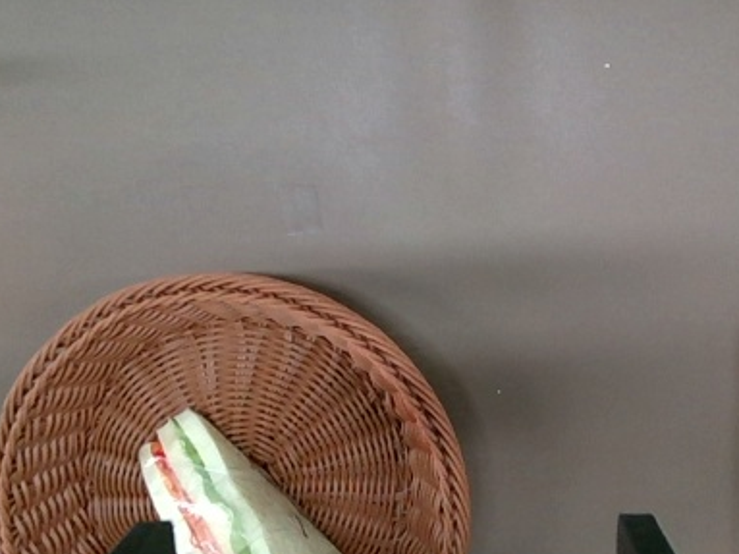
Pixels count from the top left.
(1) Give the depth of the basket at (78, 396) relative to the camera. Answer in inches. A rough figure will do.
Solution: Estimated at 20 in.
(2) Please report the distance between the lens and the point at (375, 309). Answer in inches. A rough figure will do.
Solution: The depth is 20 in.
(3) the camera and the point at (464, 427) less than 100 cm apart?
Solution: Yes.
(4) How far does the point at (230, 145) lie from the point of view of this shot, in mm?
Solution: I'd say 501 mm.
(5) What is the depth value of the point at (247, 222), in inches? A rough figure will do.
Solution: The camera is 20 in from the point at (247, 222).
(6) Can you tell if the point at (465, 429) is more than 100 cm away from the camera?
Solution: No.
